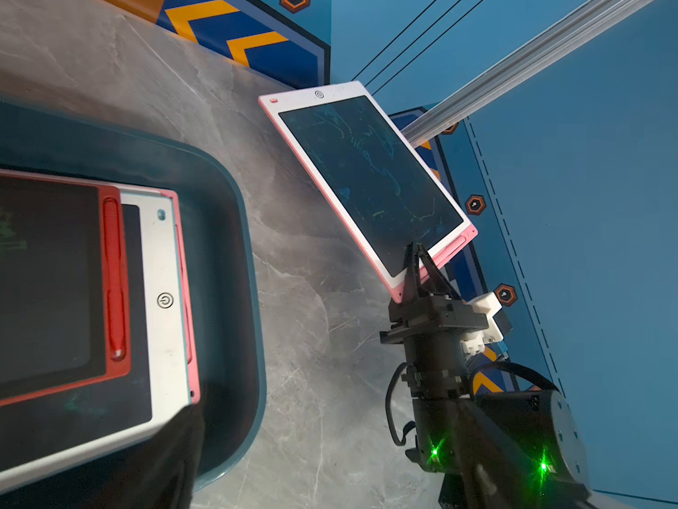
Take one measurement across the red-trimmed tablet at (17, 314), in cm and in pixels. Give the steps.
Real span ≈ 14.7 cm
Edge pixels: (17, 172), (17, 401)
Span in pixels = 401 - 172 = 229 px
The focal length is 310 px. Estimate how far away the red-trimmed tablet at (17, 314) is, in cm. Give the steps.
Depth = focal length * real span / span in pixels = 310 * 14.7 / 229 = 19.9 cm
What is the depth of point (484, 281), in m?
0.688
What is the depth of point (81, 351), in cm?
21.6
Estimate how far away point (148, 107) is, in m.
0.334
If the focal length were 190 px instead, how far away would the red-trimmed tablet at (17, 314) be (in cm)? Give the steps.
Depth = focal length * real span / span in pixels = 190 * 14.7 / 229 = 12.2 cm
